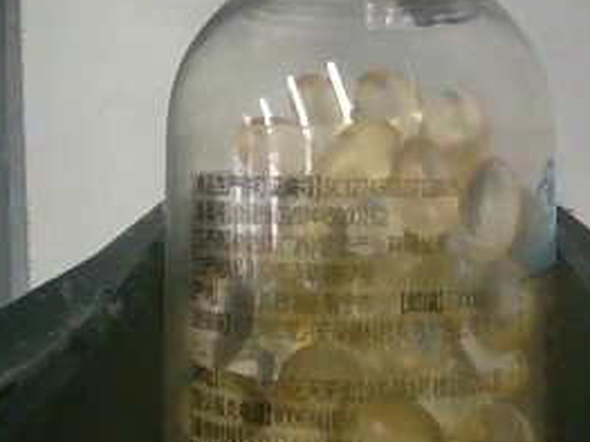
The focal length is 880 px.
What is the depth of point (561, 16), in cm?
40.8
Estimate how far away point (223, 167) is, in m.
0.097
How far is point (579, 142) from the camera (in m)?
0.373
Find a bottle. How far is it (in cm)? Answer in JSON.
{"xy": [360, 256], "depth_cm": 9.1}
